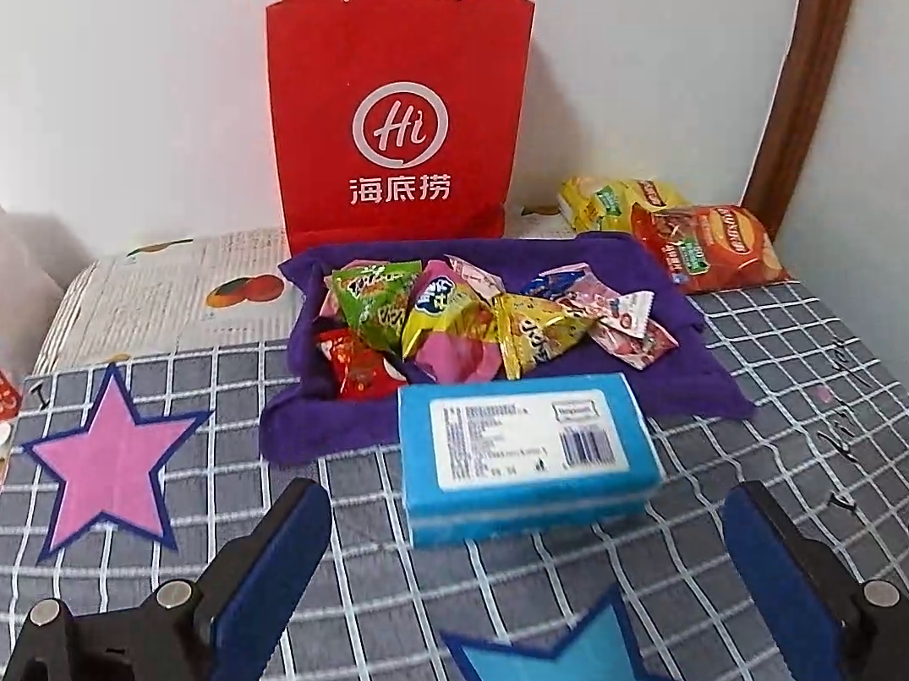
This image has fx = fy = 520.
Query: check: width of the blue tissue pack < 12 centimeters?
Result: yes
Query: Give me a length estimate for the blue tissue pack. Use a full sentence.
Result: A ruler laid along the blue tissue pack would read about 15.6 centimeters.
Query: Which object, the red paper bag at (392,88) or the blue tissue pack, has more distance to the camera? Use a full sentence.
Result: Of the red paper bag at (392,88) and the blue tissue pack, the one with the larger depth is the red paper bag.
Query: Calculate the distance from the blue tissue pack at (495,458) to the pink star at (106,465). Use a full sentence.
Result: A string stretched from the blue tissue pack at (495,458) to the pink star at (106,465) would measure 30.6 centimeters.
